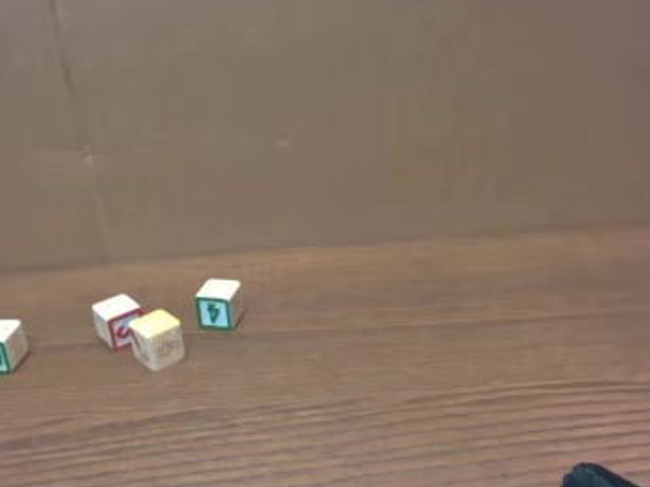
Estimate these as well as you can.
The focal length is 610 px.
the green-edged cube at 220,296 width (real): 3.8 centimeters.
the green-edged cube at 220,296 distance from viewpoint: 49.0 centimeters.
